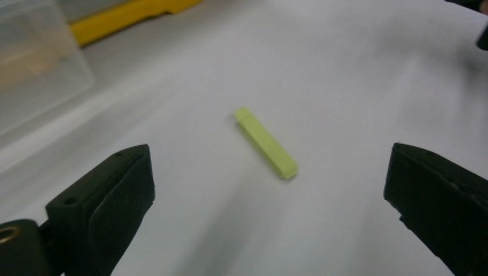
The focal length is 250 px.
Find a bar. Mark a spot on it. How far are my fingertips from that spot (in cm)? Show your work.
Where the fingertips would meet: pixel (265, 154), depth ≈ 11.4 cm
Bar: pixel (265, 143), depth ≈ 18.7 cm
Forward = object depth - fingertip depth = 18.7 - 11.4 = 7.3 cm
Right of the fingertips ≈ 0.6 cm
Down from the fingertips ≈ -0.4 cm
Total distance = √(forward² + right² + down²) = √(7.3² + 0.6² + (-0.4)²) = 7.3 cm
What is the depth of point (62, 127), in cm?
19.0
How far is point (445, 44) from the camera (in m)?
0.31
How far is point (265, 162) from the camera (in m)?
0.19
